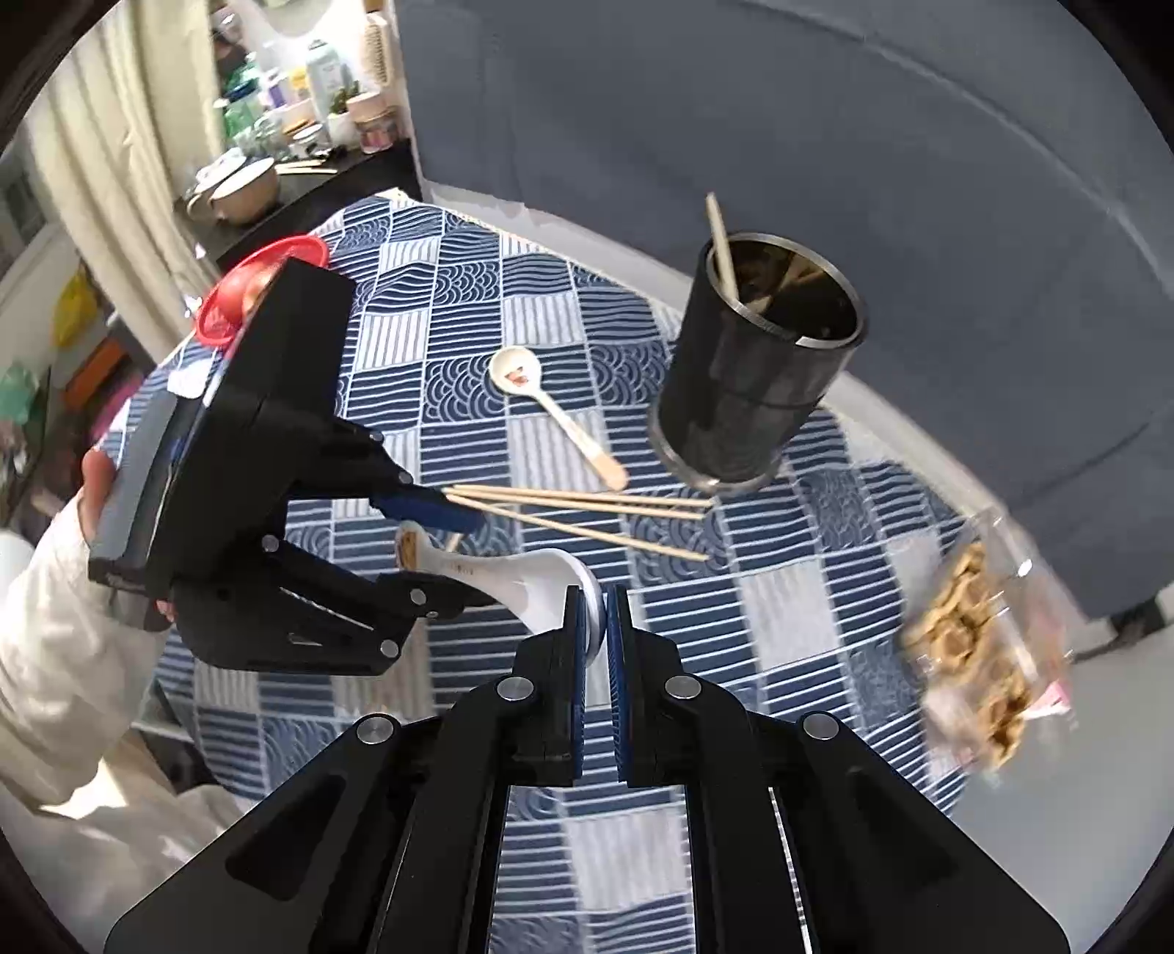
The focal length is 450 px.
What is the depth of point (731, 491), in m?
0.331
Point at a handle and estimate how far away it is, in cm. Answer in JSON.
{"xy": [609, 468], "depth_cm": 33.2}
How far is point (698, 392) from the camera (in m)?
0.268
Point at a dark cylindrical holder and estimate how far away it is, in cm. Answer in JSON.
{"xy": [756, 362], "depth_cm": 21.7}
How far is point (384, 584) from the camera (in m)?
0.159
